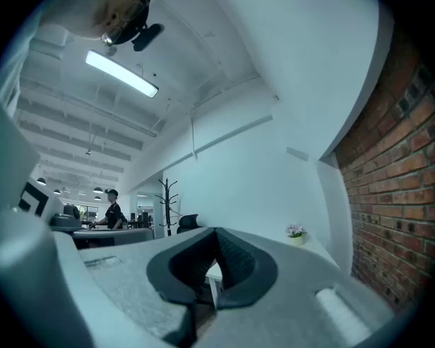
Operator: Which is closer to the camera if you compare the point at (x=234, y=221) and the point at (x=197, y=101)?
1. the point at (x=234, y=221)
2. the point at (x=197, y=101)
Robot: 1
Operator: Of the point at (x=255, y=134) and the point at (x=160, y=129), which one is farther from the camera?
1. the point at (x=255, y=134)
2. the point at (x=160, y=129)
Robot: 2
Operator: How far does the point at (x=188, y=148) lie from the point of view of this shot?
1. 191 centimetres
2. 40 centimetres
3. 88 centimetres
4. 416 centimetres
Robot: 1
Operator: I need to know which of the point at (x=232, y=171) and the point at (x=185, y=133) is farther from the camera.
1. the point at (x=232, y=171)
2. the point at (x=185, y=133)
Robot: 2
